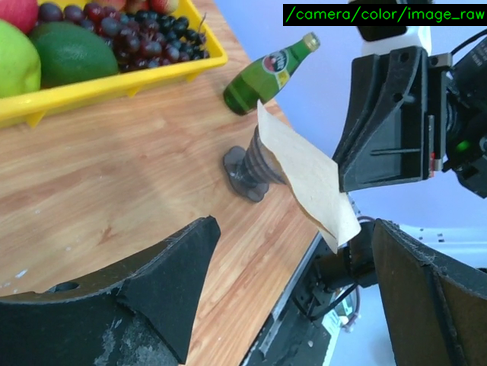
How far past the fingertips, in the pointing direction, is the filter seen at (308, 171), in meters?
0.043

